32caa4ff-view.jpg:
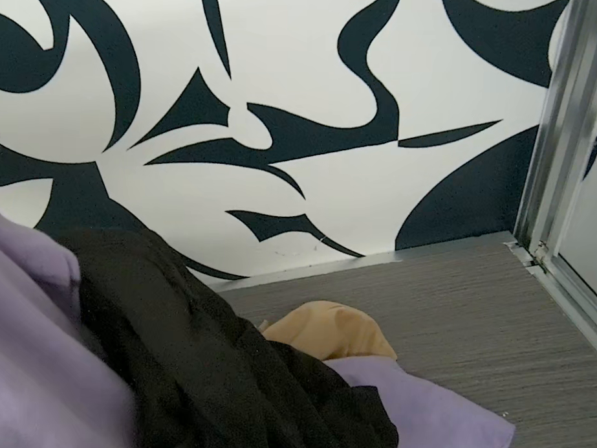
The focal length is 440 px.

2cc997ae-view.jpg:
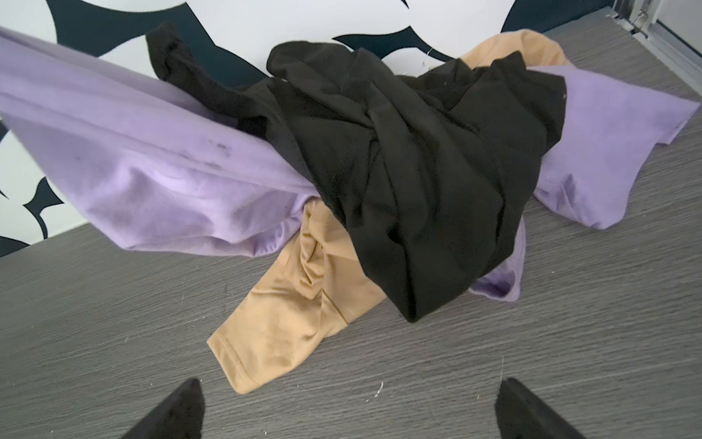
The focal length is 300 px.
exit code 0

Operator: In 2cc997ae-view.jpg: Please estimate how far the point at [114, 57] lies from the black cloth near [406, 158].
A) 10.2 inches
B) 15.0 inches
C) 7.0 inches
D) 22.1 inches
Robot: B) 15.0 inches
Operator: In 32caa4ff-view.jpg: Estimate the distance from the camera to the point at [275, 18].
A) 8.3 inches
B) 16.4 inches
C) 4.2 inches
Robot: B) 16.4 inches
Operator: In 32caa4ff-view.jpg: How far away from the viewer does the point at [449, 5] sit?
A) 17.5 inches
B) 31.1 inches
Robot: A) 17.5 inches
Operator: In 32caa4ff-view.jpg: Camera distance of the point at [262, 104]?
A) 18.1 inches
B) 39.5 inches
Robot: A) 18.1 inches
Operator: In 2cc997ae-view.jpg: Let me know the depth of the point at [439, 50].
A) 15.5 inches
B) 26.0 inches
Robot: A) 15.5 inches
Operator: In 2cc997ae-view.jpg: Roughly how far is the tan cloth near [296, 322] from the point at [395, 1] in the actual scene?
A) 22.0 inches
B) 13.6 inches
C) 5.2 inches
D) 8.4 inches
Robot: B) 13.6 inches
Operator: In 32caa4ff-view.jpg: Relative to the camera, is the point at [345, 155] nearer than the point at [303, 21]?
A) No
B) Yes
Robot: A) No
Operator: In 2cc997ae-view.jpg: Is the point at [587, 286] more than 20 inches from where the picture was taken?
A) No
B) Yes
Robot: A) No
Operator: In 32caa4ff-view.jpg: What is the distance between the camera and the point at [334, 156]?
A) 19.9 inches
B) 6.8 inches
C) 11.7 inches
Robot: A) 19.9 inches
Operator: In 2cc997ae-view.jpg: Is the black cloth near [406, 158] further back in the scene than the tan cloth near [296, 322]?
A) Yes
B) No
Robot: B) No
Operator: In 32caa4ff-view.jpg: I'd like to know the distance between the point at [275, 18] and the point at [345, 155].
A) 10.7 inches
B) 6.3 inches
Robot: B) 6.3 inches
